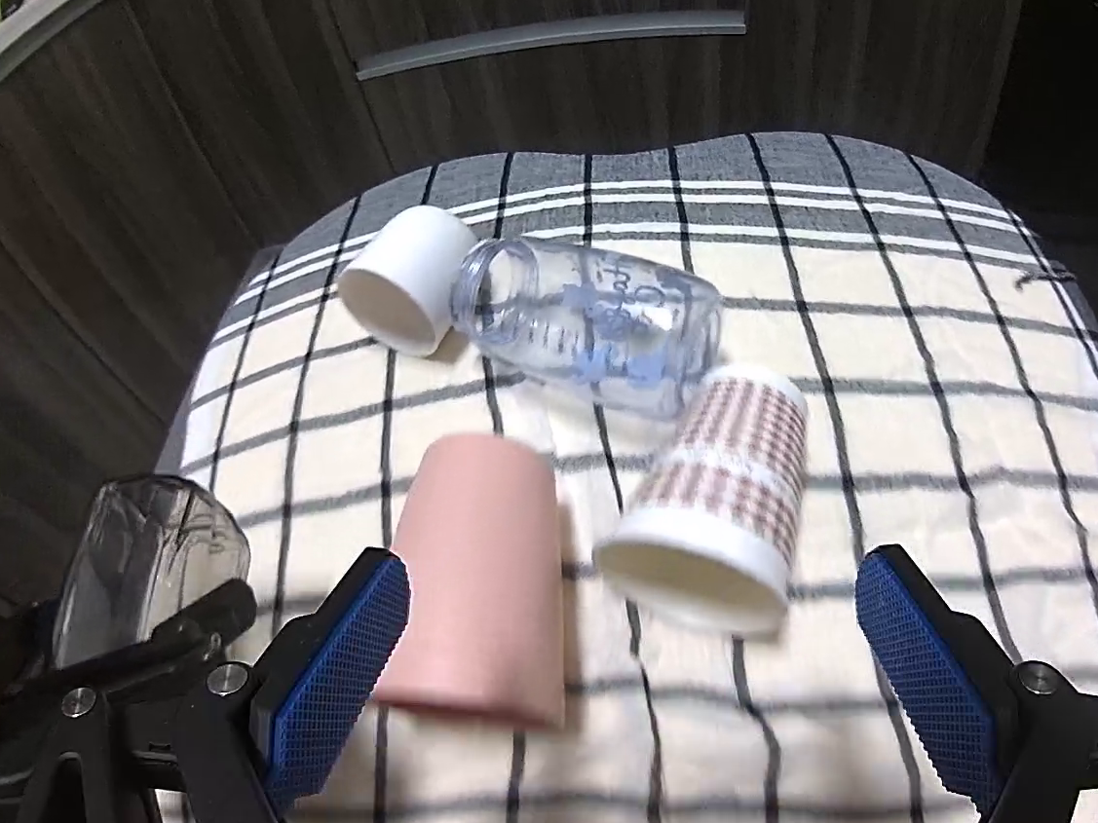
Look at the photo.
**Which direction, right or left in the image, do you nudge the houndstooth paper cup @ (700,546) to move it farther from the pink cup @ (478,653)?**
Right

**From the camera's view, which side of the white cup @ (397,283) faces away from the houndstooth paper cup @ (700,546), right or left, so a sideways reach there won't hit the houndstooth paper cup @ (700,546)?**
Left

